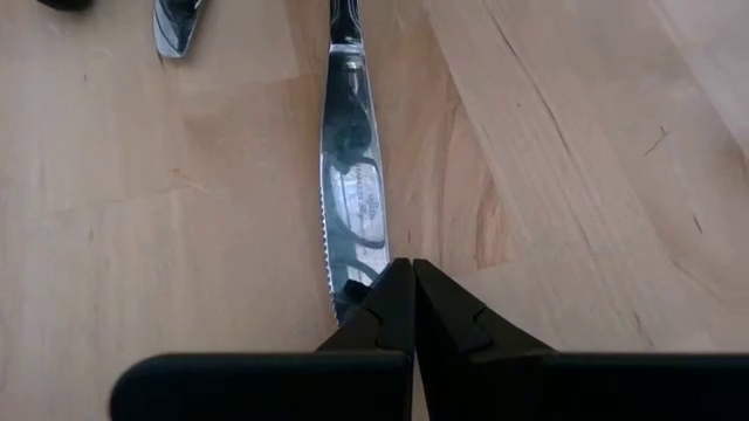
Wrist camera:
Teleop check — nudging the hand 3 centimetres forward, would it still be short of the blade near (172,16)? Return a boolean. true
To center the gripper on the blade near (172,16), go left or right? left
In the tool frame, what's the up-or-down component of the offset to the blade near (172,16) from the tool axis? 7.6 centimetres up
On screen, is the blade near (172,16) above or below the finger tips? above
